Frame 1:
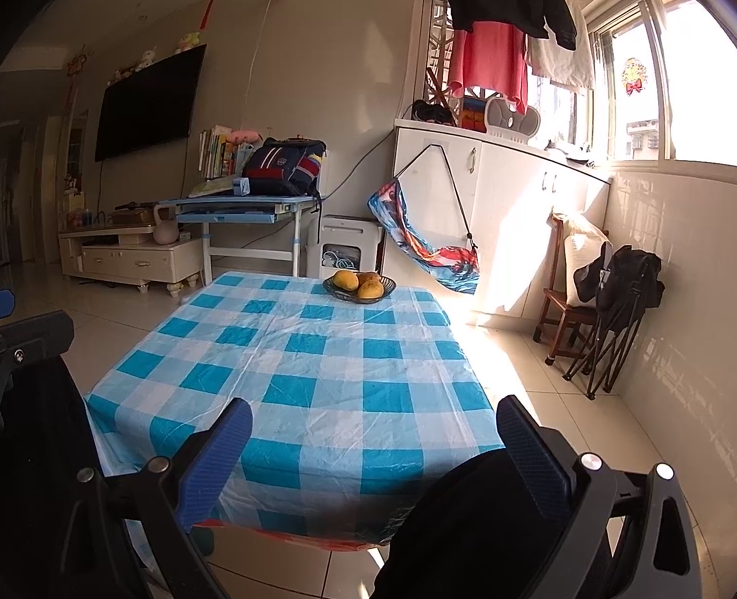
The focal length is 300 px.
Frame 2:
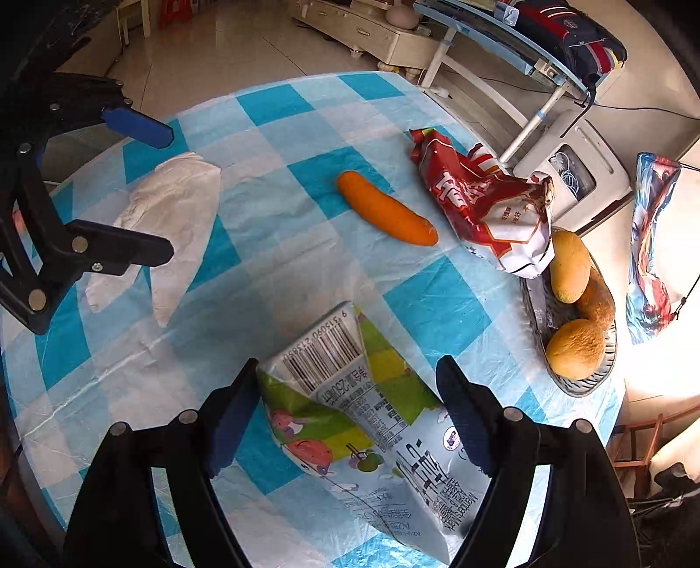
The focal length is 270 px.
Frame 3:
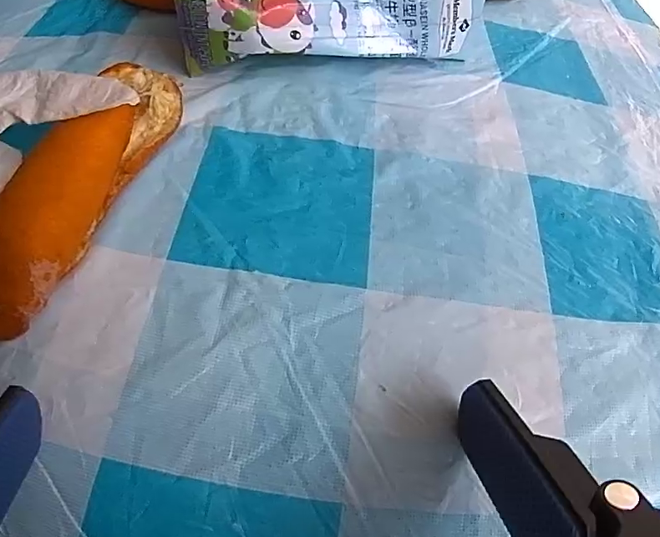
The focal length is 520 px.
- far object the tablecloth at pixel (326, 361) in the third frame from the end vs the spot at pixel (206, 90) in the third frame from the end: spot at pixel (206, 90) in the third frame from the end
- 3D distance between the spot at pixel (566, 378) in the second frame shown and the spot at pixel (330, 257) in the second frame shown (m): 0.2
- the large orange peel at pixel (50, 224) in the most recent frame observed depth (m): 0.1
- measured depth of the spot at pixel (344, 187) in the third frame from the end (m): 1.6
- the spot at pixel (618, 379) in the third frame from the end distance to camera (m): 1.0
